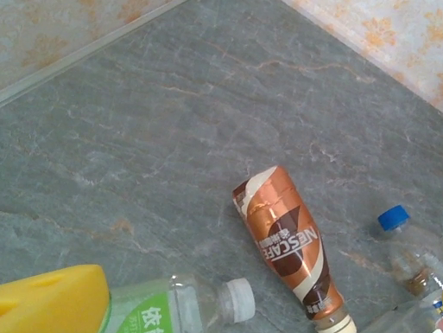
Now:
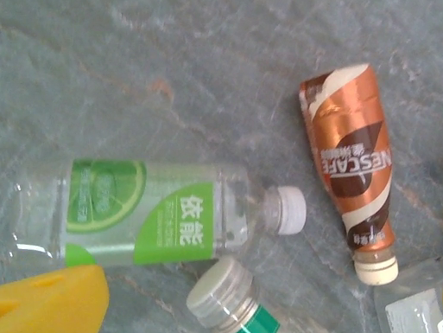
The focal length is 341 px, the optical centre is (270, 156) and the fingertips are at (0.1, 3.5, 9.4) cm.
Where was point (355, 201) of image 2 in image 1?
[297, 275]
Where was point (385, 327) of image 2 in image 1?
out of view
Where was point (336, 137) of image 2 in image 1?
[266, 228]
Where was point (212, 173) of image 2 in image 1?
[165, 284]
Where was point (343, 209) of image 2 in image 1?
[291, 285]
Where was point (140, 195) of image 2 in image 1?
[108, 318]
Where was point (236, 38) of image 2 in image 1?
[177, 170]
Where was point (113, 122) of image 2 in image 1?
[86, 264]
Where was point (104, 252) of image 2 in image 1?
out of view
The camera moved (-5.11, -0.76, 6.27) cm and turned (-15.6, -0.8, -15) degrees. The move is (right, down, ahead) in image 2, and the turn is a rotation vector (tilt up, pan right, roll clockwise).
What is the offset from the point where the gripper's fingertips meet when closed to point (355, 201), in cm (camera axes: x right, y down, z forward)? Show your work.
Match in image 1: (297, 275)
Lens distortion: small
Corrected for the turn = (297, 275) rotated by (15.6, 0.8, 15) degrees = (282, 182)
Parallax in x = 282 − 355 = -73 px
Pixels from centre = 282 − 270 = 12 px
Depth = (focal length × move right − pixels from centre × move ahead) / parallax = (341 × (-5.11) − 12 × 6.27) / (-73) = (-1742.51 − 75.24) / (-73) = -1817.75 / (-73) = 24.9 cm
Right of the camera = (x − centre x) × depth / focal length = (355 − 270) × 24.9 / 341 = 6.2 cm
Down from the camera = (y − centre y) × depth / focal length = (201 − 156) × 24.9 / 341 = 3.3 cm
From the fingertips = (right, down, depth) − fingertips = (6.2, 3.3, 24.9) − (0.1, 3.5, 9.4) = (6.1, -0.2, 15.5) cm
Between the fingers? no
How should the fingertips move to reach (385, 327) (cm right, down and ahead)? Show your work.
Match in image 1: out of view, so can't triangulate
Depth ≈ 27.1 cm
Right of the camera ≈ 9.3 cm
Down from the camera ≈ 13.7 cm
From the fingertips = (right, down, depth) − fingertips = (9.3, 13.7, 27.1) − (0.1, 3.5, 9.4) = (9.2, 10.2, 17.7) cm
Between the fingers? no
